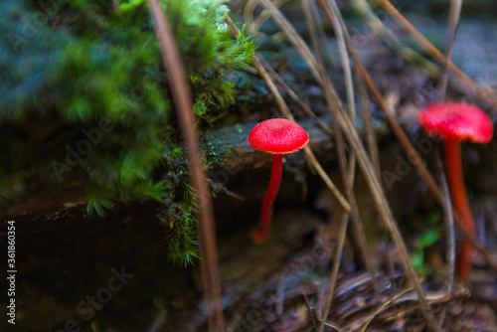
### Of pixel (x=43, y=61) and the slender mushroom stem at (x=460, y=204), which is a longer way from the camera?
I think the slender mushroom stem at (x=460, y=204).

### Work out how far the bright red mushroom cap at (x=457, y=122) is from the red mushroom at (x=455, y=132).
~0.2 cm

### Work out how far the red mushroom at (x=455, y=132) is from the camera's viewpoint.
The depth is 7.2 cm.

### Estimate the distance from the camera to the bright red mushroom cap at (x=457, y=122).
It's roughly 7.2 cm from the lens.

